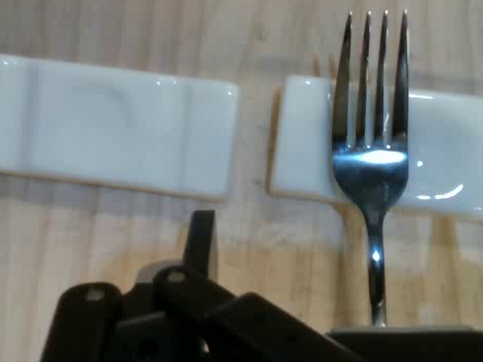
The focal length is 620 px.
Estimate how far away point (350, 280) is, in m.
0.23
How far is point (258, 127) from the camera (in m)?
0.24
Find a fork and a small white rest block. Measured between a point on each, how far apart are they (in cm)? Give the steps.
Fork: at (369, 170), depth ≈ 21.6 cm
Small white rest block: at (150, 132), depth ≈ 23.0 cm
Difference in the image plane ≈ 7.8 cm
Depth difference = 23.0 - 21.6 = 1.4 cm
Distance = √(difference in the image plane² + depth difference²) = √(7.8² + 1.4²) = 7.9 cm
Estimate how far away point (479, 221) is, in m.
0.23
